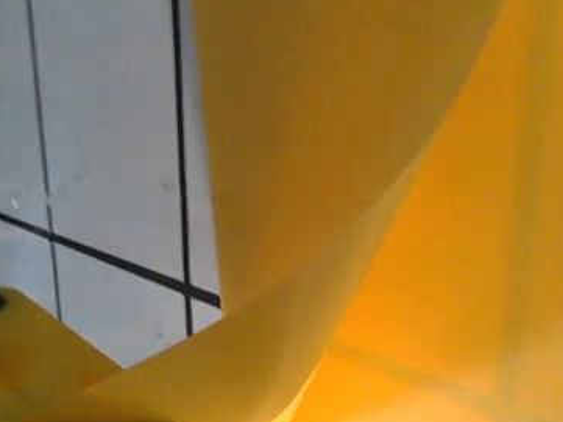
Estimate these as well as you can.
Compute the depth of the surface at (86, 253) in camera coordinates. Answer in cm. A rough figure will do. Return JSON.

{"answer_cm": 23}

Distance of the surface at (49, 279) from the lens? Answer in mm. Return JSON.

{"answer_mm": 261}

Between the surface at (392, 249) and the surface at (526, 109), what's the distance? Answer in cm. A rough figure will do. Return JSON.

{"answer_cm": 4}

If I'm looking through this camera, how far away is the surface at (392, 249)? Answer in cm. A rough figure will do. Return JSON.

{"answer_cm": 12}

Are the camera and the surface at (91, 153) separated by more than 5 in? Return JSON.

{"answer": true}

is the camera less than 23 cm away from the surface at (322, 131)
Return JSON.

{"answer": true}

